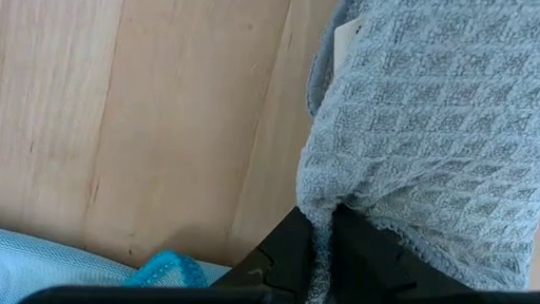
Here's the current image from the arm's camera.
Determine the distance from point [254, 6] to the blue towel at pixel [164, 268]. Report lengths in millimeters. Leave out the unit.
82
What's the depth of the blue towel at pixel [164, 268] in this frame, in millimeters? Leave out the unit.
105
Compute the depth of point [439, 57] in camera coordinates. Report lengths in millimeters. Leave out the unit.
81
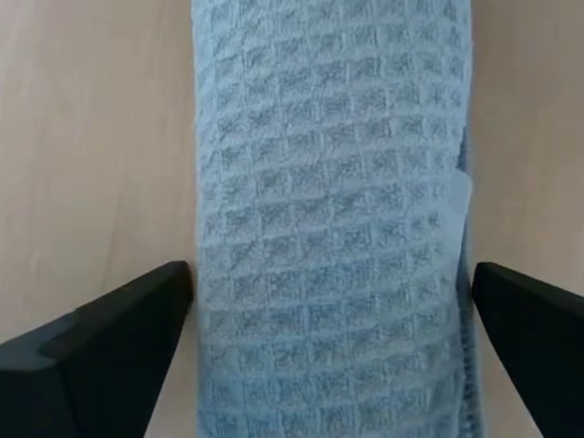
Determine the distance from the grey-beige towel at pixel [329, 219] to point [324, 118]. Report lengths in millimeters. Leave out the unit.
23
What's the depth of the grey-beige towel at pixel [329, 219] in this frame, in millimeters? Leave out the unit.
91
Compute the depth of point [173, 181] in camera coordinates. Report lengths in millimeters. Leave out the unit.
114
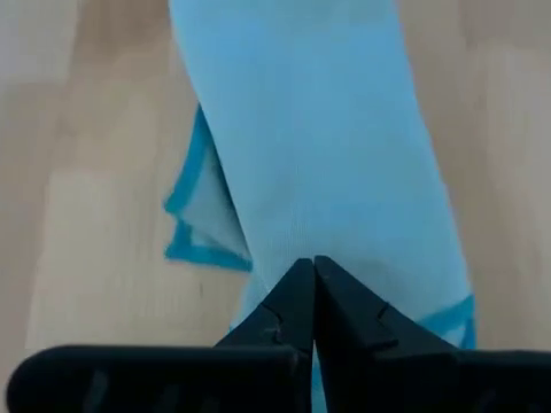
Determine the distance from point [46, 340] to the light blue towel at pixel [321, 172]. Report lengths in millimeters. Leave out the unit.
120
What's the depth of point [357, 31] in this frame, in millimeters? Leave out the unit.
126
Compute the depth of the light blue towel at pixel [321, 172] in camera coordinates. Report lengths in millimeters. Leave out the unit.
115
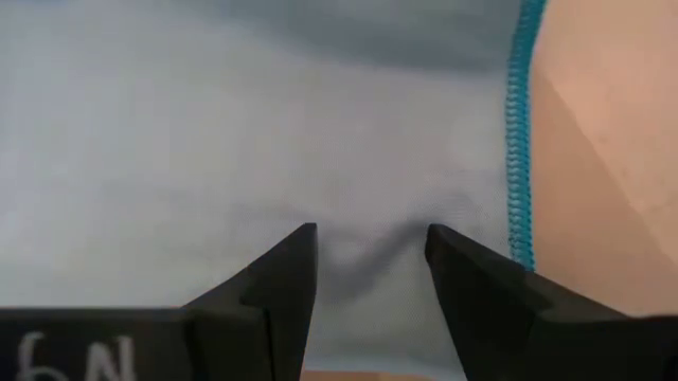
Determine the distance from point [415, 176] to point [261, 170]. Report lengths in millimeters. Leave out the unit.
55
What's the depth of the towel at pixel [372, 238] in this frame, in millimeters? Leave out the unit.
117
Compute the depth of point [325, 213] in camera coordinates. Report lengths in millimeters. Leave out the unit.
120
